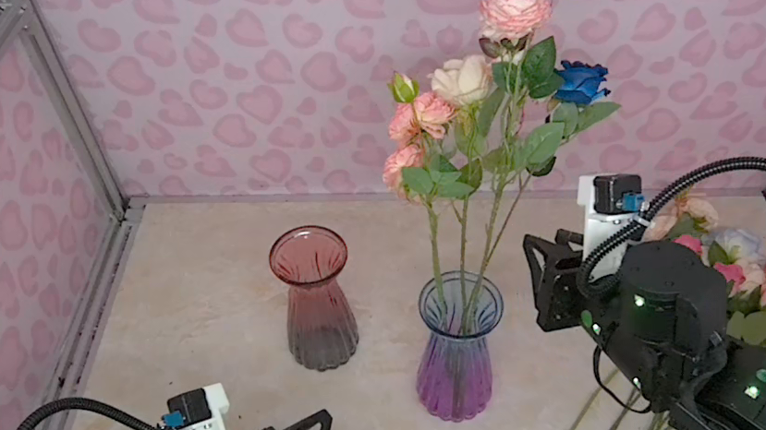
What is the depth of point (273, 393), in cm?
99.2
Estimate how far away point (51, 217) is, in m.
1.08
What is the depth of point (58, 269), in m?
1.10
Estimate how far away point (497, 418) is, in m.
0.96
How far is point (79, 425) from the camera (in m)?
0.97
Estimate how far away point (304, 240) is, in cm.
91.0
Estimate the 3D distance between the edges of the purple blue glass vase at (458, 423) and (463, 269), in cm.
23.7
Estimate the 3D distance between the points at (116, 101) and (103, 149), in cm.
10.9
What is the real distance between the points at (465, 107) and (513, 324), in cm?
40.8
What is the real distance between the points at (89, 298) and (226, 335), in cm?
27.8
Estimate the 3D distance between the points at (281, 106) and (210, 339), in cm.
38.9
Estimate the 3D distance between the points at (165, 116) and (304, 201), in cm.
27.2
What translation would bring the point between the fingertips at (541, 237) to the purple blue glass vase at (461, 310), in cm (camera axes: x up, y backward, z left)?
-8.7, -17.7, 6.8
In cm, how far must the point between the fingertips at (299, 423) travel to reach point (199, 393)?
12.8
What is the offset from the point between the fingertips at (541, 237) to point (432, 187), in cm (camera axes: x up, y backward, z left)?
5.7, -6.8, 10.7
